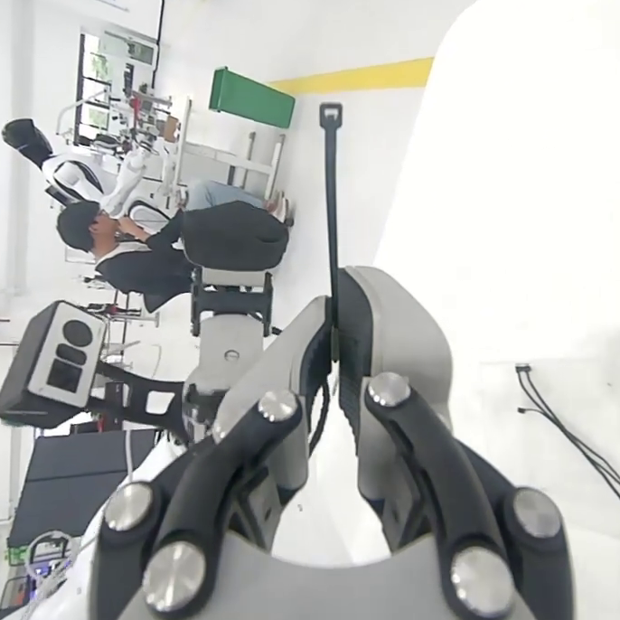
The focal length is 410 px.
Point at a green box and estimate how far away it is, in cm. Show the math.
Position in the image: (239, 96)
Endpoints: (212, 87), (293, 109)
Size in the image = √((293 − 212)² + (109 − 87)²) = 84 px
Physical size ≈ 49.8 cm
Distance from the camera = focal length × physical size ÷ size in the image = 410 × 49.8 ÷ 84 = 243.1 cm
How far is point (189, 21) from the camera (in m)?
5.222
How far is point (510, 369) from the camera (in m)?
0.309
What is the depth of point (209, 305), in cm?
25.1
